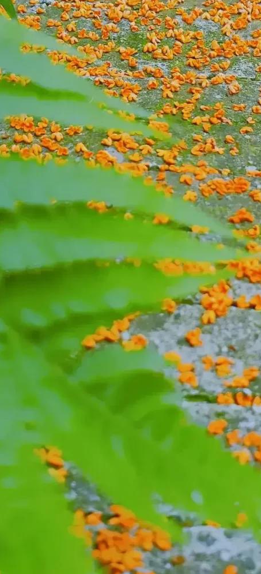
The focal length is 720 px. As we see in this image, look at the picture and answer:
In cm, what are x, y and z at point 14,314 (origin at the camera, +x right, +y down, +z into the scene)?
(-4, 1, 27)

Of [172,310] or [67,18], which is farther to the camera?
[67,18]

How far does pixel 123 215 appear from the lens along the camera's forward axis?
294mm

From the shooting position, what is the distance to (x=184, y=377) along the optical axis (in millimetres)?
1175

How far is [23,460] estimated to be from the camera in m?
0.24

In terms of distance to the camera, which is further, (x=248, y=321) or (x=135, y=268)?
(x=248, y=321)

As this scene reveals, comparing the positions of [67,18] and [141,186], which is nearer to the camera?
[141,186]

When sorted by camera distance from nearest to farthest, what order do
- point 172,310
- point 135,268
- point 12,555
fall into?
point 12,555, point 135,268, point 172,310

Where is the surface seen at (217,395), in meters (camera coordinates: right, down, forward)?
(0.14, 0.17, 1.17)

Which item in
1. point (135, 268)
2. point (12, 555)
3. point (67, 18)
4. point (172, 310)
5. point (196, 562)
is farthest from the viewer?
point (67, 18)

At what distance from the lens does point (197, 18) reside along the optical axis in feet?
6.41

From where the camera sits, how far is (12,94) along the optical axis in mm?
296

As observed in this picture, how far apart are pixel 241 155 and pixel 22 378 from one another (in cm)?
138

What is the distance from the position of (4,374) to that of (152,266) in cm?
7

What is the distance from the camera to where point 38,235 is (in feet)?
0.91

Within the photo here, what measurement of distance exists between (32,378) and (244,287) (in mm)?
1110

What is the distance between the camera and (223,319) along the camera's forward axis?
1283mm

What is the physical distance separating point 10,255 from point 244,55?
1706mm

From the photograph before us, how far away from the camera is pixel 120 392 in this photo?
0.26 meters

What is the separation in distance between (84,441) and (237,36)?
1.81 meters

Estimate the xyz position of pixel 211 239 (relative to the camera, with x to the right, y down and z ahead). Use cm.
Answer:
(16, -9, 140)

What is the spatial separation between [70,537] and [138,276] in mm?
95

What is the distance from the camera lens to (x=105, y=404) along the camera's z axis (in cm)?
25
